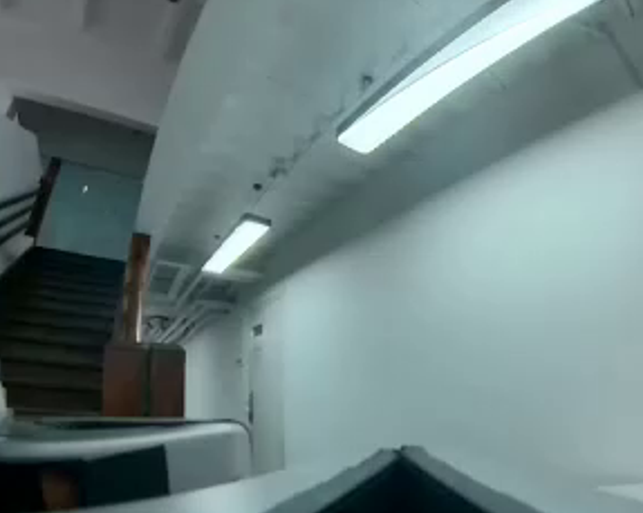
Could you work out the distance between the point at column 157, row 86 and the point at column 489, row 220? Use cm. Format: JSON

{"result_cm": 339.2}

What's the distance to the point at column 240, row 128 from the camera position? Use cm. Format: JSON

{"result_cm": 193.9}

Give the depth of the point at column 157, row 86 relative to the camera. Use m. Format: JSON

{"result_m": 3.209}

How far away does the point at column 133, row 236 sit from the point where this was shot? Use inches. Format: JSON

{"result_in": 104.5}

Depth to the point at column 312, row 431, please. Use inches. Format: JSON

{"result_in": 91.9}

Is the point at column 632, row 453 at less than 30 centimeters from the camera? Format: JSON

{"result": false}

